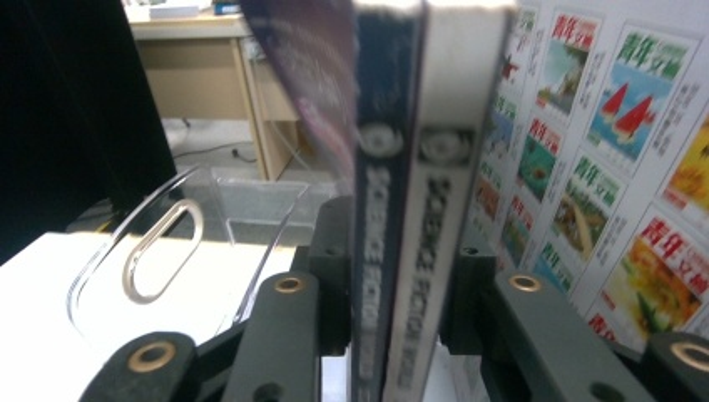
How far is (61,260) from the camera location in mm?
408

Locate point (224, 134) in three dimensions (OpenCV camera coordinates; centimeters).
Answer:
(-80.9, -41.8, 227.3)

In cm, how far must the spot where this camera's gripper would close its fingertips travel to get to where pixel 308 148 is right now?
191.5

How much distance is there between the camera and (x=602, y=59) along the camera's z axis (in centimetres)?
10.5

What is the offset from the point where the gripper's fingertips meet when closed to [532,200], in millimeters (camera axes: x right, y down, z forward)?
(63, -7, 35)

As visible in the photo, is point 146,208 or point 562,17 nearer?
point 562,17

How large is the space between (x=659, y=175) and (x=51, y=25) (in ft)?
4.86

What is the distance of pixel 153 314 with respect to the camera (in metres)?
0.34

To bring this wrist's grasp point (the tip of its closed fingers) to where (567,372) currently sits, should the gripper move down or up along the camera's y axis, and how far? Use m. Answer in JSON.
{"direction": "down", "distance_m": 0.017}

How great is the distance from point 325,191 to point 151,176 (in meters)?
1.32

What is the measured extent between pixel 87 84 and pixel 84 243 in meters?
1.01

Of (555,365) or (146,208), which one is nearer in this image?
(555,365)

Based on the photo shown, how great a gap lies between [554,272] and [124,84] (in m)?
1.38

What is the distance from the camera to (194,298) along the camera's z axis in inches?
13.84

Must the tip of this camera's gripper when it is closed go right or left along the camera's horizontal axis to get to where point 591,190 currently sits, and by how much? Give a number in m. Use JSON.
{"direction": "right", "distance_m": 0.064}

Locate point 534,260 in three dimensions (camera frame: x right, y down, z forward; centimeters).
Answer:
(7.3, 2.4, 14.8)

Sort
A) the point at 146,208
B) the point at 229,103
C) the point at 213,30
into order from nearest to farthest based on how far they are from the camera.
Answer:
the point at 146,208
the point at 213,30
the point at 229,103

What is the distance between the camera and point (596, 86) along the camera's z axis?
0.11m

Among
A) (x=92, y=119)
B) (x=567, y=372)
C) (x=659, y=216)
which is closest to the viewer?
(x=567, y=372)

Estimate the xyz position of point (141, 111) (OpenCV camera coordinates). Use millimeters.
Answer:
(-715, -303, 1215)

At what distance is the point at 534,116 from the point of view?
14.0 centimetres

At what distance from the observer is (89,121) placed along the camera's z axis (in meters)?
1.24

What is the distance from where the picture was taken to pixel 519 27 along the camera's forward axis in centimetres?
14.3

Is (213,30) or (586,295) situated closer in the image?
(586,295)

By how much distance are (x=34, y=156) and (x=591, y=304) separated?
1.58m

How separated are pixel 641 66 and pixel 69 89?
149.3cm

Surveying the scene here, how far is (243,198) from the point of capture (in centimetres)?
29.0
